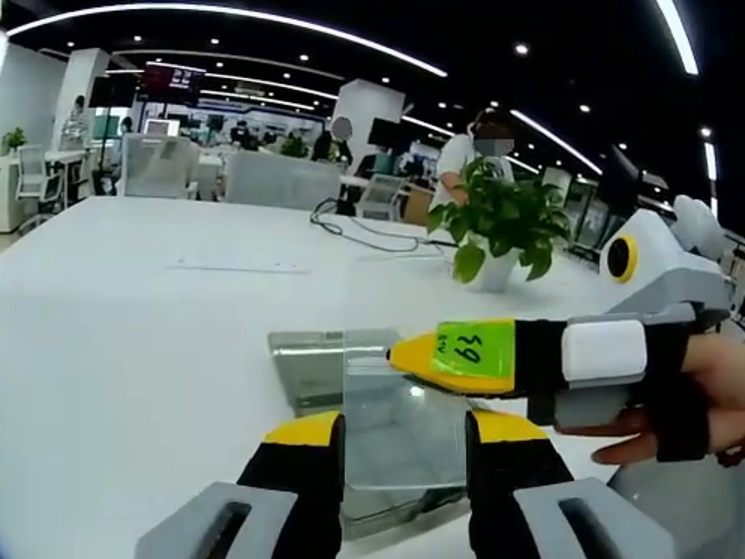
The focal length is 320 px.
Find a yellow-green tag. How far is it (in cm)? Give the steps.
Location: (475, 349)
Edge pixels: (435, 349), (513, 349)
Size in the image = 513 - 435 = 78 px
Real size ≈ 2.9 cm
Distance from the camera = focal length · real size / size in the image = 320 · 2.9 / 78 = 11.9 cm
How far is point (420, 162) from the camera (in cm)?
553.7
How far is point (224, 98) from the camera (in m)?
4.763
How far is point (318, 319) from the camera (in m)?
0.446
